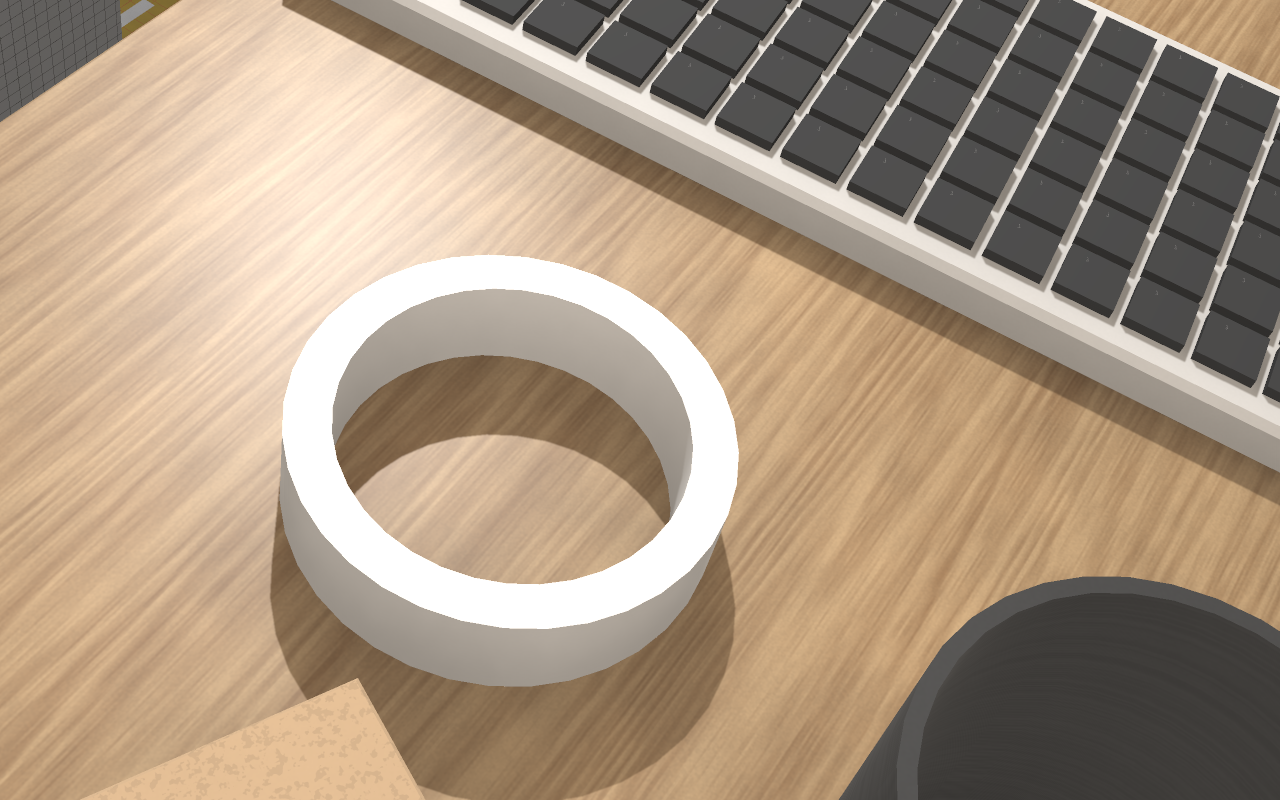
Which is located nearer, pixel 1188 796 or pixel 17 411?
pixel 1188 796

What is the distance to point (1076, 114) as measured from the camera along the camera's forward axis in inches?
18.26

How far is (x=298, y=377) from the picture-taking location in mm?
354

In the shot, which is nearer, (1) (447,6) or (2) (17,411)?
(2) (17,411)

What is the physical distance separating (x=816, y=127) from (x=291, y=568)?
0.18m

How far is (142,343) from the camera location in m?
0.38

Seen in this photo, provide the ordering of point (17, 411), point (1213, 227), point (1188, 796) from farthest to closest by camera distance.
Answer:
point (1213, 227) > point (17, 411) > point (1188, 796)

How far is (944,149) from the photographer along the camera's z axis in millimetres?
449

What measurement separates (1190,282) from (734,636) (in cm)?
15.9

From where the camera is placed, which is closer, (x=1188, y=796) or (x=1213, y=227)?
(x=1188, y=796)

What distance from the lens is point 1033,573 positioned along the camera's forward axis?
389 mm

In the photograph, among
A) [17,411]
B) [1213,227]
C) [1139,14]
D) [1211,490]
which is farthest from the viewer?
[1139,14]

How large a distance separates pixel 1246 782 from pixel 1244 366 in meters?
0.16

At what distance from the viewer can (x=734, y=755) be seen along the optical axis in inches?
13.66

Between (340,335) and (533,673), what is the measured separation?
0.08 metres

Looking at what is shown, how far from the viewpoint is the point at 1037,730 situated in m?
0.30

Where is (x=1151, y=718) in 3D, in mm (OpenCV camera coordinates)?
(87, 54, 289)

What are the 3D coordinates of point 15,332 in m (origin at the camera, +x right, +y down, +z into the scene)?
(-0.138, -0.015, 0.376)

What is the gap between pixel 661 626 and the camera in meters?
0.36

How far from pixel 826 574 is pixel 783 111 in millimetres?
131

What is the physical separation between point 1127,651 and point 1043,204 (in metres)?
0.19

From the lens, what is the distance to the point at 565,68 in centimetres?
44.1

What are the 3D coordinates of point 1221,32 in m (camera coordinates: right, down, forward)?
(0.180, -0.114, 0.528)
